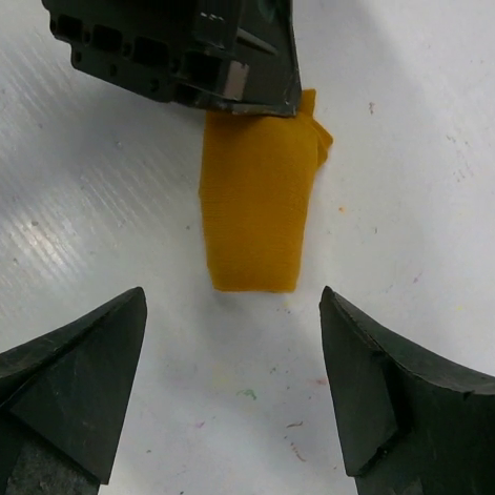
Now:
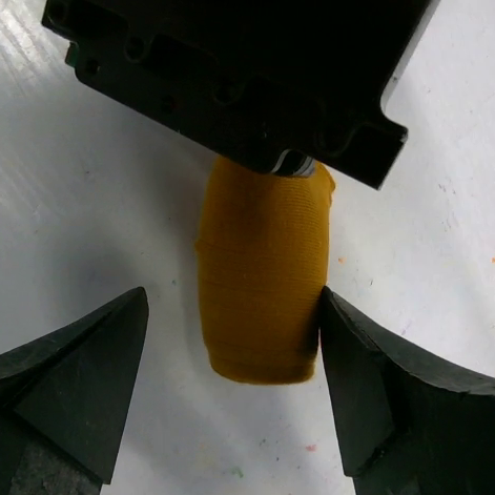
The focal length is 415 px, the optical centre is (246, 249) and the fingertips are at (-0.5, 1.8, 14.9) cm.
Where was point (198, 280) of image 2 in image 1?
[202, 219]
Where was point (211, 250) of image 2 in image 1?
[207, 192]
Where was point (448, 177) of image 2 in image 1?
[457, 128]
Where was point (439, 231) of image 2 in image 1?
[451, 182]
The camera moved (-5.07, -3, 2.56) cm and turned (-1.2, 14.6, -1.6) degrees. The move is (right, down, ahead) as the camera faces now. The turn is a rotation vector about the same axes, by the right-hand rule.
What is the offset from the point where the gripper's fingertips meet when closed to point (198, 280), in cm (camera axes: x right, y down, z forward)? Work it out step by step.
In image 1: (202, 219)
Lens distortion: small
Corrected for the turn = (202, 219) rotated by (1.2, -14.6, 1.6) degrees = (90, 205)
Parallax in x = 90 - 198 = -108 px
Pixels from centre = 90 - 246 = -156 px
Depth = (focal length * move right - pixels from centre * move ahead) / parallax = (415 * (-5.07) - (-156) * 2.56) / (-108) = (-2104.05 - (-399.36)) / (-108) = -1704.69 / (-108) = 15.8 cm
Right of the camera = (x - centre x) * depth / focal length = (198 - 246) * 15.8 / 415 = -1.8 cm
Down from the camera = (y - centre y) * depth / focal length = (280 - 249) * 15.8 / 415 = 1.2 cm
Offset = (right, down, depth) - fingertips = (-1.8, 1.2, 15.8) - (-0.5, 1.8, 14.9) = (-1.3, -0.6, 0.9) cm
Is that point where the fingertips would close? maybe
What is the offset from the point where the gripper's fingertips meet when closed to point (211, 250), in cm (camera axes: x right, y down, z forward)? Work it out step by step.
In image 1: (207, 192)
Lens distortion: small
Corrected for the turn = (207, 192) rotated by (1.2, -14.6, 1.6) degrees = (97, 177)
Parallax in x = 97 - 211 = -114 px
Pixels from centre = 97 - 246 = -149 px
Depth = (focal length * move right - pixels from centre * move ahead) / parallax = (415 * (-5.07) - (-149) * 2.56) / (-114) = (-2104.05 - (-381.44)) / (-114) = -1722.61 / (-114) = 15.1 cm
Right of the camera = (x - centre x) * depth / focal length = (211 - 246) * 15.1 / 415 = -1.3 cm
Down from the camera = (y - centre y) * depth / focal length = (250 - 249) * 15.1 / 415 = 0.0 cm
Offset = (right, down, depth) - fingertips = (-1.3, 0.0, 15.1) - (-0.5, 1.8, 14.9) = (-0.8, -1.8, 0.2) cm
Is that point where the fingertips would close? maybe
